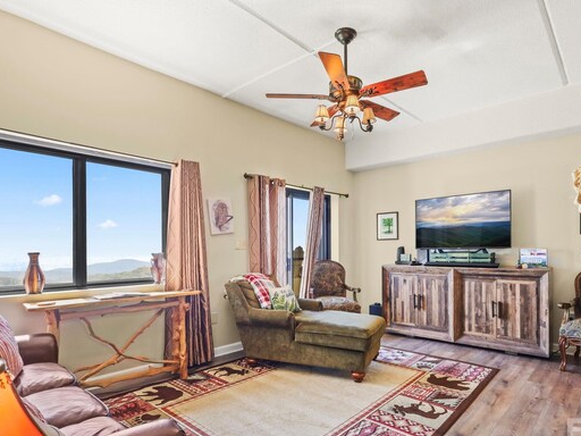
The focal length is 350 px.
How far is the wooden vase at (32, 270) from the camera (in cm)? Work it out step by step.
Opposite edges: (34, 251), (34, 294)
Real size ≈ 33.5 cm
Size in the image = 294 − 251 = 43 px
Depth = focal length × real size ÷ size in the image = 350 × 33.5 ÷ 43 = 272.7 cm
